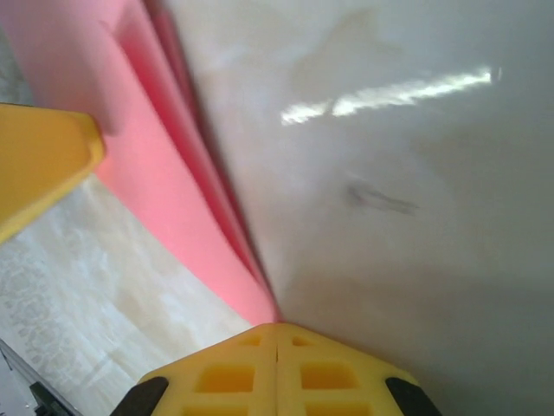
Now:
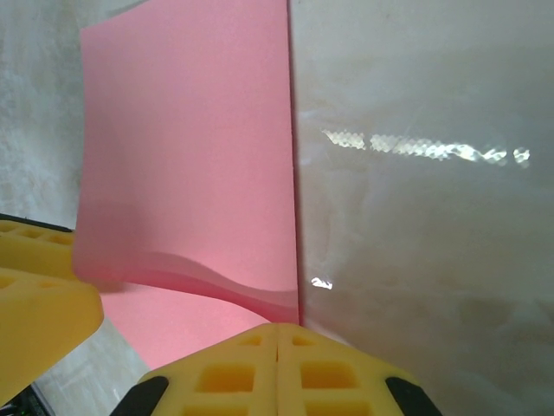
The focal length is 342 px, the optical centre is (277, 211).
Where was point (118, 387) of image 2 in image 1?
[93, 322]
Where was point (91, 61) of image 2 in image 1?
out of view
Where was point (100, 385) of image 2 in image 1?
[82, 334]
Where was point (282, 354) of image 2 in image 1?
on the gripper
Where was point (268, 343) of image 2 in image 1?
on the gripper
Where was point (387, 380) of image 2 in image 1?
on the gripper
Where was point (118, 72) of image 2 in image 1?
out of view
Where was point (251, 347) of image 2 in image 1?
on the gripper
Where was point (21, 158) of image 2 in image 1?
out of view
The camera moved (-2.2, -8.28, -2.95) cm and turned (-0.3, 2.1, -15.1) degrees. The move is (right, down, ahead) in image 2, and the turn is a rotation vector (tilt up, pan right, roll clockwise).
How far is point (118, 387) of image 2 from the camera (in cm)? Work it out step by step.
Match in image 1: (93, 322)
Lens distortion: small
Without the rotation = (93, 322) rotated by (0.3, -2.1, 15.1) degrees = (54, 268)
Disparity in y = 268 - 387 = -119 px
Pixels from centre = 268 - 211 = 57 px
Depth = (focal length · move down - pixels from centre · move ahead) / disparity = (342 · (-8.28) - 57 · (-2.95)) / (-119) = (-2831.76 - (-168.15)) / (-119) = -2663.61 / (-119) = 22.4 cm
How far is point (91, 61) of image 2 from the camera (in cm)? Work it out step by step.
Match in image 1: out of view, so can't triangulate
Estimated depth ≈ 14.3 cm
